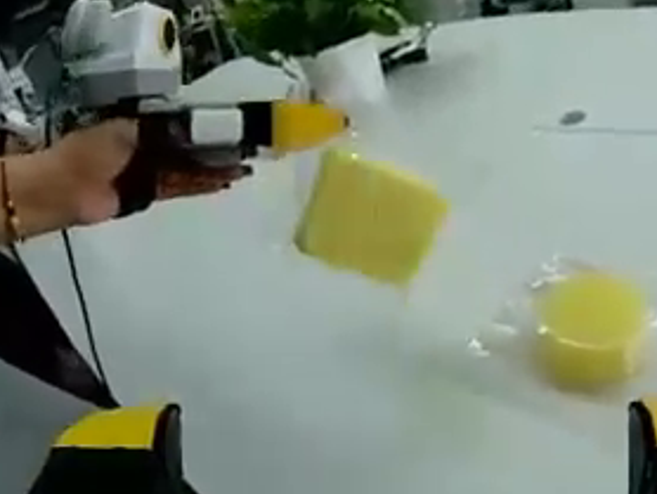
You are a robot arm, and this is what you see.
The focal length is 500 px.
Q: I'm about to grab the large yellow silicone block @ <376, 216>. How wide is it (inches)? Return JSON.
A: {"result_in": 3.3}
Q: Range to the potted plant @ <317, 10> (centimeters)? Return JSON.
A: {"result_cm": 74.4}
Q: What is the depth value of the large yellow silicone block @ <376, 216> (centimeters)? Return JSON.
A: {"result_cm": 32.1}
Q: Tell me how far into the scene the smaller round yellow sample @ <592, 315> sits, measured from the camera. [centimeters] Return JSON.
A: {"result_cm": 31.2}
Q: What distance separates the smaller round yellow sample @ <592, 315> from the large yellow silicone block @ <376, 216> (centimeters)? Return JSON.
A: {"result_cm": 16.0}
